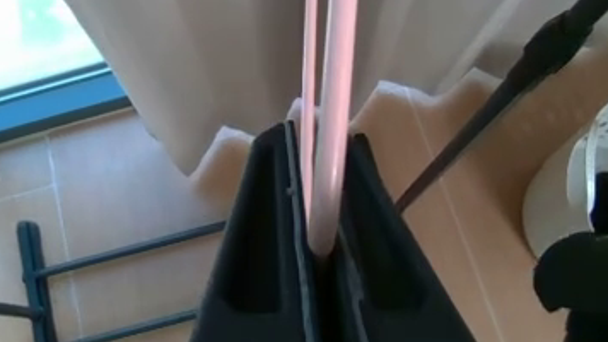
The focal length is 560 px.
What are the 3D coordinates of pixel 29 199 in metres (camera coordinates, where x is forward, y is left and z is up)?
(1.226, 0.626, -0.064)

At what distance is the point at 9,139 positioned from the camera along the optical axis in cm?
125.7

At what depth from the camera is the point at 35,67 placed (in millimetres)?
1188

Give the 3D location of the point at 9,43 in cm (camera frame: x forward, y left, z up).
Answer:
(108.5, 59.8, 25.9)

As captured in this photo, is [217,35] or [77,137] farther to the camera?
[77,137]

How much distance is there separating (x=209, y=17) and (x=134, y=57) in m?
0.120

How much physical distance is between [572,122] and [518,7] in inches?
15.42

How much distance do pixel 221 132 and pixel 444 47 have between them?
0.528 m

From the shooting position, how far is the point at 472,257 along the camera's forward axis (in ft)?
4.069

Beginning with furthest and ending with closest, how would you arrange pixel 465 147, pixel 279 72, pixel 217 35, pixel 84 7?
pixel 279 72 → pixel 217 35 → pixel 465 147 → pixel 84 7

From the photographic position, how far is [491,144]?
4.323 ft

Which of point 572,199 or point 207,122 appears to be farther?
point 207,122

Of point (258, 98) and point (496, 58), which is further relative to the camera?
point (496, 58)

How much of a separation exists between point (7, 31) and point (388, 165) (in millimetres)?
847

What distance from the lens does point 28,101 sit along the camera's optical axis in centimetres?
123.1

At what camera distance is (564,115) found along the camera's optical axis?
134.7 cm

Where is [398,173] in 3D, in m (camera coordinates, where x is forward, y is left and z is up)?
(1.283, -0.211, -0.005)

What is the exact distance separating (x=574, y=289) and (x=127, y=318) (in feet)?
3.052

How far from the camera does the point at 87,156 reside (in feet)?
4.141

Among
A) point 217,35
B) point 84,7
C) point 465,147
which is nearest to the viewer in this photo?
point 84,7

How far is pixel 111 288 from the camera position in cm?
118.4

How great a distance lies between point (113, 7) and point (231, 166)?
0.666 metres

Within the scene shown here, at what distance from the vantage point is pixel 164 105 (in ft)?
3.000
